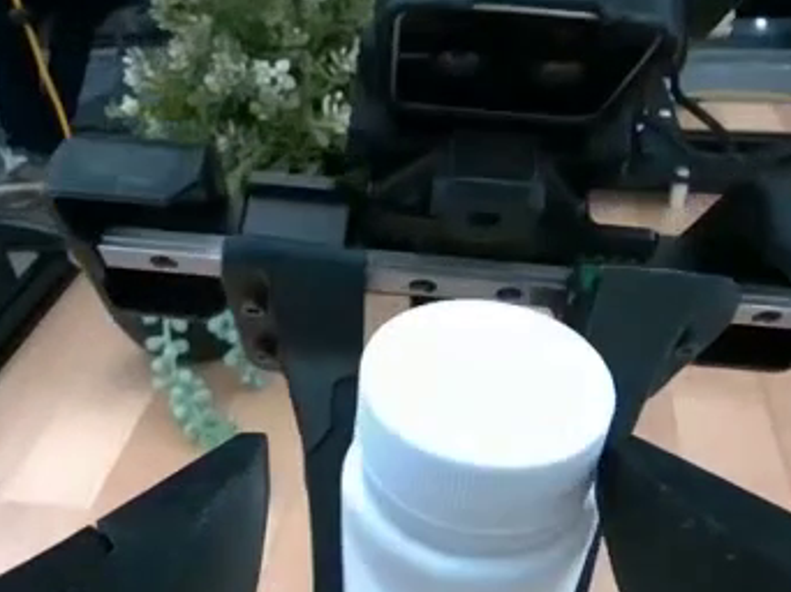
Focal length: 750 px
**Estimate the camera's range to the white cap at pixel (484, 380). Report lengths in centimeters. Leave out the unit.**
10.4

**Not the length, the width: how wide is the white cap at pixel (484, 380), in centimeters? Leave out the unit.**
3.3

